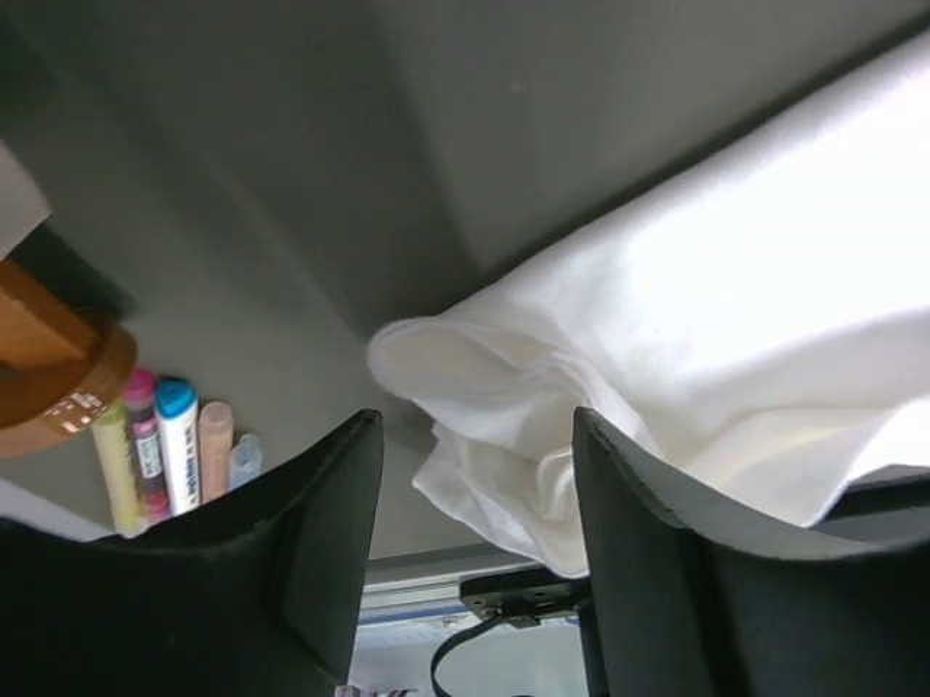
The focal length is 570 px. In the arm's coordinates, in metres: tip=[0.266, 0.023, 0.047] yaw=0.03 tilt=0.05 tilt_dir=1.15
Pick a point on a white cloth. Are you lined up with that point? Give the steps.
White cloth: pixel (737, 315)
Where the gripper would land: (474, 358)
Error right in the picture ≈ 0.078 m
Error up in the picture ≈ 0.005 m
Picture right, in the arm's axes = (cos(yaw), sin(yaw)) = (cos(0.03), sin(0.03)) = (1.000, 0.030)
Picture up, in the arm's axes = (-sin(yaw), cos(yaw)) = (-0.030, 1.000)
Move = error right × picture right + error up × picture up = 0.078 × (1.000, 0.030) + 0.005 × (-0.030, 1.000) = (0.078, 0.007) m
Goal = tip + move = (0.266, 0.023) + (0.078, 0.007) = (0.344, 0.030) m
Length of the move = √(0.078² + 0.007²) = 0.078 m
Lined up (within 0.02 m)? 0.078 ≥ 0.02, so no
